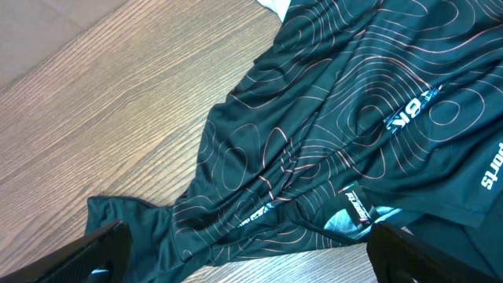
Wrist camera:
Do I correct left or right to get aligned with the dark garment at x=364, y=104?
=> right
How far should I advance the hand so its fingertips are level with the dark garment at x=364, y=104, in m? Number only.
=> 0.218
